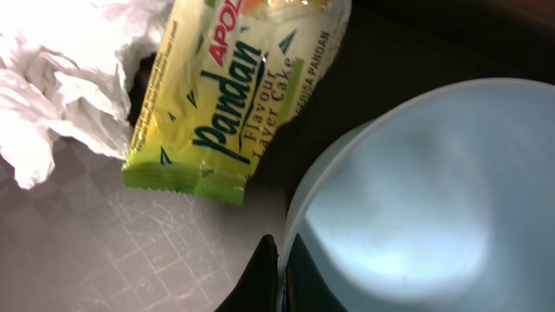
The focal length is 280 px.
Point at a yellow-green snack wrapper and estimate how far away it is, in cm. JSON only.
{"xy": [247, 50], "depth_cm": 9.8}
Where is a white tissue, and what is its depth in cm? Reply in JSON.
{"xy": [75, 42], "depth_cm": 8.3}
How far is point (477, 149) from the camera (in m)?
0.117
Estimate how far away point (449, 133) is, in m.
0.117
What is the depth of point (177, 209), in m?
0.118
